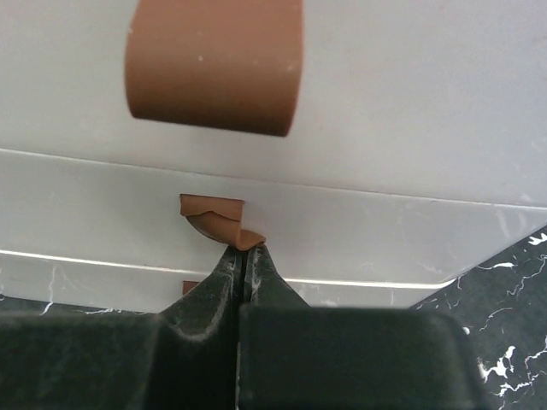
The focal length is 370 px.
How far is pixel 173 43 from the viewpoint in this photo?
5.2cm

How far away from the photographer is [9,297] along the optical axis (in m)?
0.217

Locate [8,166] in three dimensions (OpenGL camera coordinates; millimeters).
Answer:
(-78, 12, -107)

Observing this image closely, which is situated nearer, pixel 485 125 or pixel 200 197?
pixel 485 125

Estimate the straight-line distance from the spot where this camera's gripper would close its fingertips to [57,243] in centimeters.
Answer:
7.8

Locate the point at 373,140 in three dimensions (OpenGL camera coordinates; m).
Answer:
(0.026, 0.017, -0.096)

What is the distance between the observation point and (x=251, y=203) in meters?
0.121

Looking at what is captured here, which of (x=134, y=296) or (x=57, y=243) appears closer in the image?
(x=57, y=243)

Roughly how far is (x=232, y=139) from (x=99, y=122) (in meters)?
0.033

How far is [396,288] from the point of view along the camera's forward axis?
185 mm

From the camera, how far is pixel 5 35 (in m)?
0.072

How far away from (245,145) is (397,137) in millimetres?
39

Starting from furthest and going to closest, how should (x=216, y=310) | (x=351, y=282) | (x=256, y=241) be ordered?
1. (x=351, y=282)
2. (x=256, y=241)
3. (x=216, y=310)

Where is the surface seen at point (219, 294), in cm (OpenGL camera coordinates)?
(-1.3, -2.2, -9.0)

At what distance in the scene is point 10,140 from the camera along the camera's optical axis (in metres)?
0.098

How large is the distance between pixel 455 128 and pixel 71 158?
0.103 meters

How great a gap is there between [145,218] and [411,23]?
0.331 feet

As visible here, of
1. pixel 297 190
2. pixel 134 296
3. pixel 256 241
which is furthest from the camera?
pixel 134 296

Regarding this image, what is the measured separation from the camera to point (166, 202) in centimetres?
12.1

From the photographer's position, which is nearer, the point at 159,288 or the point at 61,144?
the point at 61,144

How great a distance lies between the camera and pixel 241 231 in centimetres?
13.4

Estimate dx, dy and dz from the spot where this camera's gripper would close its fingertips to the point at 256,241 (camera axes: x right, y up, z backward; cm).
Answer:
(0.5, 0.6, 1.1)

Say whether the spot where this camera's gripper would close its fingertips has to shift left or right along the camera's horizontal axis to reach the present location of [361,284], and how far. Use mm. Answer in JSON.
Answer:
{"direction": "right", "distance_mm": 54}

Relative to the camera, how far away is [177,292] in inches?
7.67

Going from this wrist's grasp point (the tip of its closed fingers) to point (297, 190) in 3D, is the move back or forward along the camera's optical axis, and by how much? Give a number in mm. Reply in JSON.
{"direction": "back", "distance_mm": 34}

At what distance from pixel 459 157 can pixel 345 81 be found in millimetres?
43
